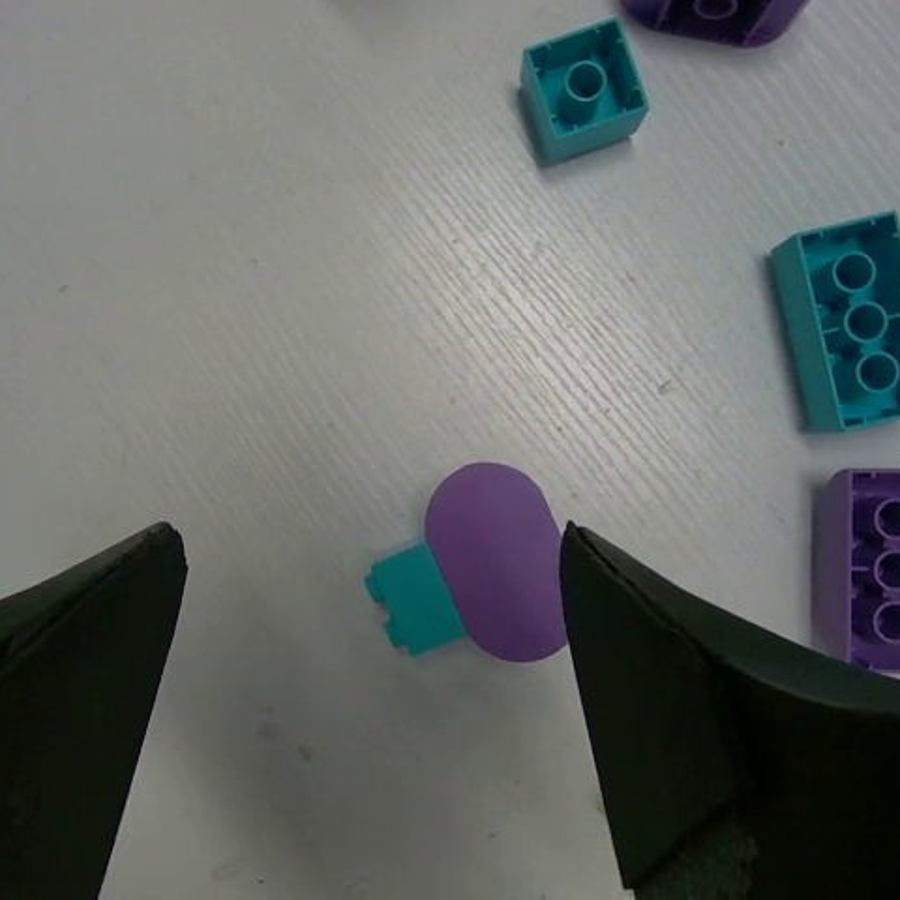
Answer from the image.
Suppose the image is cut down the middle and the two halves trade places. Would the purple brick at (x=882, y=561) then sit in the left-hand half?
yes

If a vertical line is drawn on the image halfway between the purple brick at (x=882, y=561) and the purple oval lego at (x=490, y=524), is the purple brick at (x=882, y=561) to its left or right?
right

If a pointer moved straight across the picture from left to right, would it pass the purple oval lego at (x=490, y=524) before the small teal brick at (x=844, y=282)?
yes

